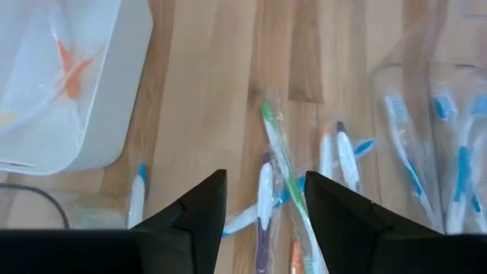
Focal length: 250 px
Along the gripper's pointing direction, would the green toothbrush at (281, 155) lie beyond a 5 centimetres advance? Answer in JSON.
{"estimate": true}
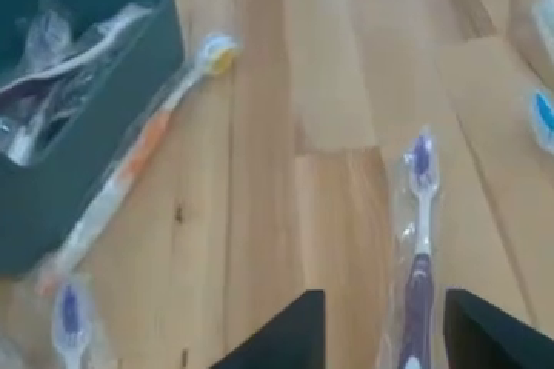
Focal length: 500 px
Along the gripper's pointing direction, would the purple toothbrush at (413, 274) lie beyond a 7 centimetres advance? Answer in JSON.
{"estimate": true}
